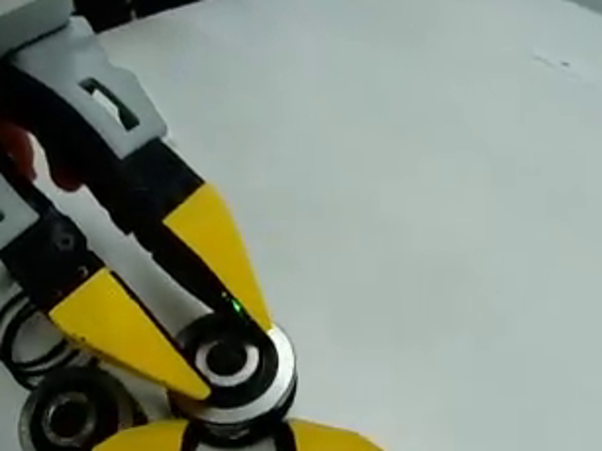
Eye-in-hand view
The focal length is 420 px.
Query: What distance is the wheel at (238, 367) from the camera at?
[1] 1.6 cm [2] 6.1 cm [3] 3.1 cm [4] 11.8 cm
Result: [4]
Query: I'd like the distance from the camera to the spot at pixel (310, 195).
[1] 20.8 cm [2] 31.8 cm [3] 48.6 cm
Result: [1]
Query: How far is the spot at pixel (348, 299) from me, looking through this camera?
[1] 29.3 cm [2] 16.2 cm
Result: [2]
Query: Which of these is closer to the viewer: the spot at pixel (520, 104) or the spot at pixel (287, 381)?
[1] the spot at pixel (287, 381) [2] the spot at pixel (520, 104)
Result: [1]
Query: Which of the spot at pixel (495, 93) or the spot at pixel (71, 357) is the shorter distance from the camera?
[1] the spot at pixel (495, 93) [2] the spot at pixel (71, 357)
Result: [2]
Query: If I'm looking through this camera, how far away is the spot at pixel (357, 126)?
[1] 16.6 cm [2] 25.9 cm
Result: [2]
